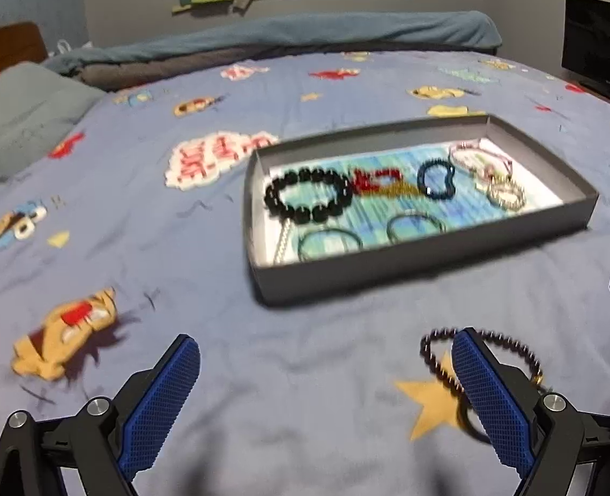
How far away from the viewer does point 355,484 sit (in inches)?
4.77

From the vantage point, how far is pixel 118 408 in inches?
2.69

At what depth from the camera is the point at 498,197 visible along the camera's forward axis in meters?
0.27

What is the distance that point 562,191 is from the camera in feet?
0.81

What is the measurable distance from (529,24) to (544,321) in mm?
2297

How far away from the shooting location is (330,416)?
14.8cm

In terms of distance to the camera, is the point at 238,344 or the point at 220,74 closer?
the point at 238,344

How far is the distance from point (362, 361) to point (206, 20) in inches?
93.14

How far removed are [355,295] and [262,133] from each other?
31.9 centimetres

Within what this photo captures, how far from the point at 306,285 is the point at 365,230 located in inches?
3.20

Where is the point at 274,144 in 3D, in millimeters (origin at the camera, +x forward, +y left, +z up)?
(343, 34, 111)

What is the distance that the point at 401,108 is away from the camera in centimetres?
48.4

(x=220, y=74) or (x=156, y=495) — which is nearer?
(x=156, y=495)

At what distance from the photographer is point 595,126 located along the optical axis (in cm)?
41.3

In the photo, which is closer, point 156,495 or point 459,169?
point 156,495

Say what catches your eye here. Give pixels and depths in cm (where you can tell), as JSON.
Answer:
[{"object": "black bead bracelet", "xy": [308, 194]}, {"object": "grey tray", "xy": [434, 261], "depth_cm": 21.1}, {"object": "folded blue blanket", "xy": [295, 34], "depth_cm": 100.1}, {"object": "dark purple bead bracelet", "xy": [512, 347]}]

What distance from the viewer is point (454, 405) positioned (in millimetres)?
144

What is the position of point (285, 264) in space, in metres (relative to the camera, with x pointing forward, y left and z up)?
(0.197, 0.012, -0.010)
